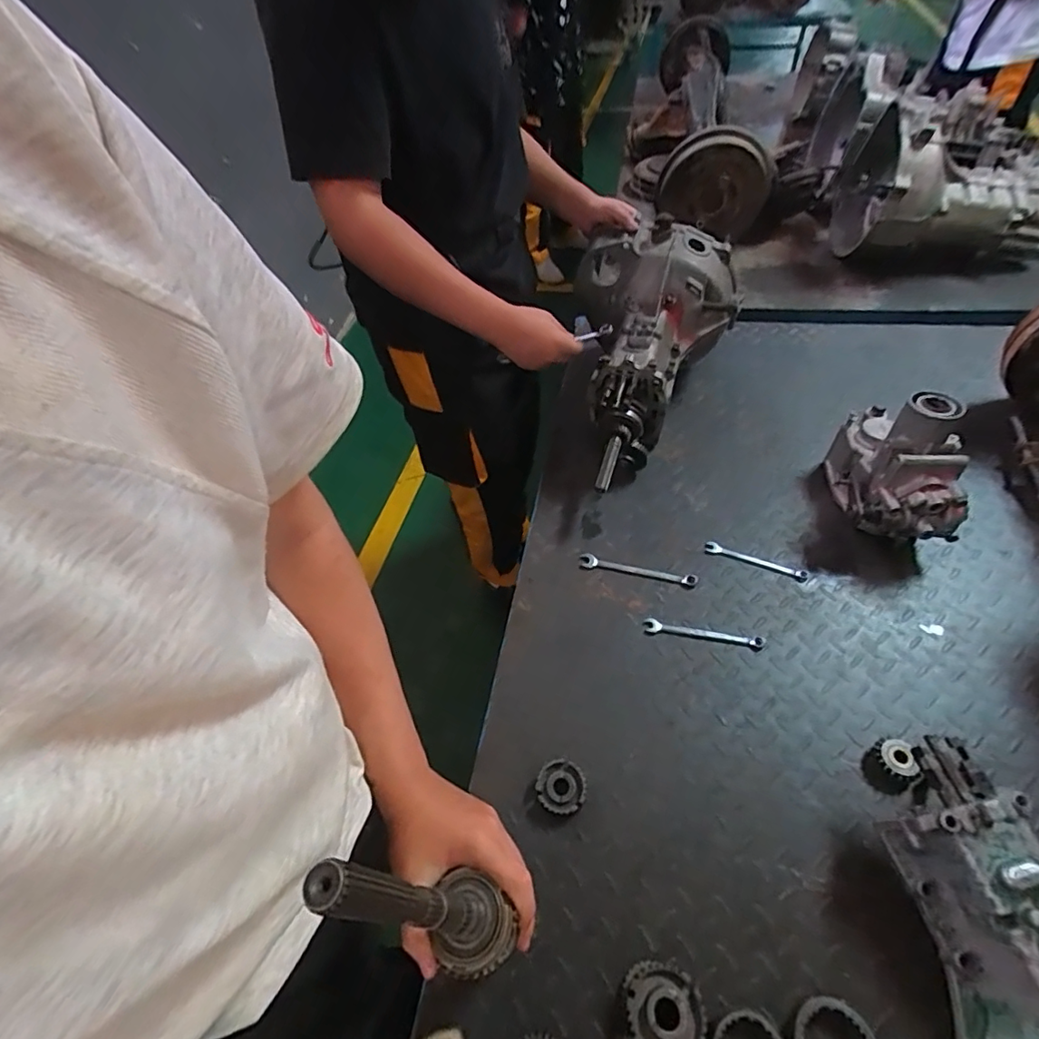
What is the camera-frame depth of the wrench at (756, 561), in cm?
81.0
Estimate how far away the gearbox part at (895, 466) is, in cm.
79.6
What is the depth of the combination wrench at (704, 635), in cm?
73.3
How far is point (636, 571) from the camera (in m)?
0.81
